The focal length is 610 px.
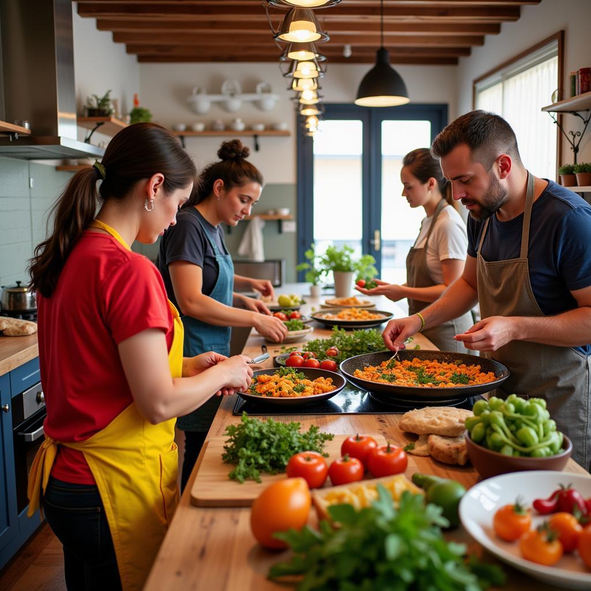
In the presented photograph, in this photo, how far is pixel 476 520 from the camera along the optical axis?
1.05 m

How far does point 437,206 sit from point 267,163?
400 cm

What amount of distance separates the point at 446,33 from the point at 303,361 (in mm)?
4625

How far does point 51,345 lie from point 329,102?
6130 millimetres

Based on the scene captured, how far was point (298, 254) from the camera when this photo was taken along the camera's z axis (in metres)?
7.15

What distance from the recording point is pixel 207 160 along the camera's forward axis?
6879 mm

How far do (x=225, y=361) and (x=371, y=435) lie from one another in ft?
1.49

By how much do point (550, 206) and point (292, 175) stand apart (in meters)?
5.34

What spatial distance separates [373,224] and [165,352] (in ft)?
20.1

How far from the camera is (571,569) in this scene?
3.07ft

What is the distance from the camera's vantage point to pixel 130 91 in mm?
6465

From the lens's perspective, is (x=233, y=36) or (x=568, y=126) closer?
(x=568, y=126)

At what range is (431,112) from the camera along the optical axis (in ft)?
23.4

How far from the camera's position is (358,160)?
23.5ft

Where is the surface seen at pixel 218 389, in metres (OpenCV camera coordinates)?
(-0.19, 0.24, 1.53)

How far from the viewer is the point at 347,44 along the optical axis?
6.04m

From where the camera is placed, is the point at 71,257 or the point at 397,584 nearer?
the point at 397,584

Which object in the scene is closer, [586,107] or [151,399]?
[151,399]

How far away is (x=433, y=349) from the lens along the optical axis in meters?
2.69

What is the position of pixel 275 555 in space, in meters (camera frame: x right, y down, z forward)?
(-0.03, 0.44, 1.04)

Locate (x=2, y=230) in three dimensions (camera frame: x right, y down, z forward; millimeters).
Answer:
(-1761, -390, 3666)

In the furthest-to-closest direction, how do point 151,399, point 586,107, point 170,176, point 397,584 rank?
point 586,107
point 170,176
point 151,399
point 397,584

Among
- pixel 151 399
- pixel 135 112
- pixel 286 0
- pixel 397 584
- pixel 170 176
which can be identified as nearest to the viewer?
pixel 397 584
